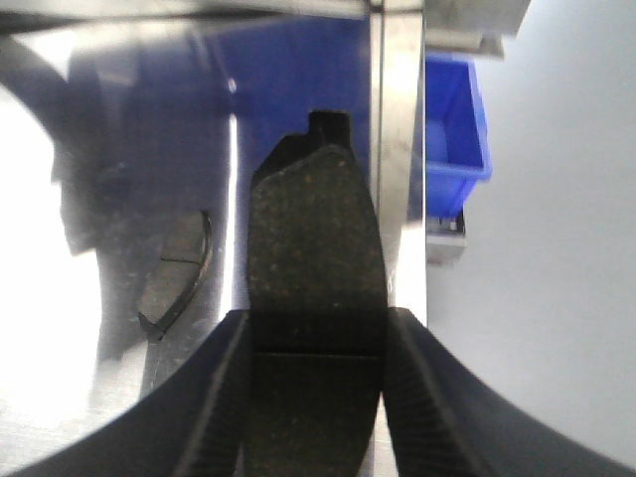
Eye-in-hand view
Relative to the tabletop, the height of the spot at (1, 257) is 0 centimeters.
